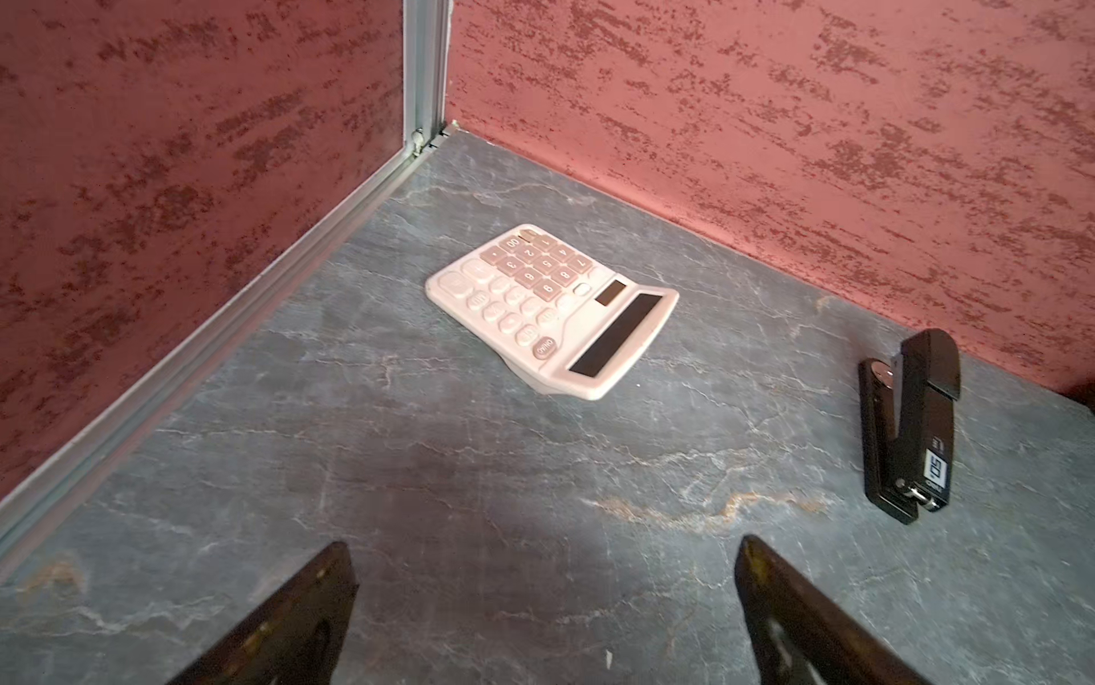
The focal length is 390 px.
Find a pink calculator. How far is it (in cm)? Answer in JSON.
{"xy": [551, 309], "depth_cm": 26.0}
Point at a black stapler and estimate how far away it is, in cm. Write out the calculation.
Pixel: (910, 427)
Edges: (907, 338), (917, 518)
Size in pixels = sqrt((917 - 907)^2 + (518 - 338)^2) = 180 px
Real size: about 13.9 cm
Depth = focal length * real size / size in pixels = 390 * 13.9 / 180 = 30.1 cm
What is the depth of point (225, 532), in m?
0.17
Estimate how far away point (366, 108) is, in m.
0.36
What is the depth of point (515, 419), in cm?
23.4
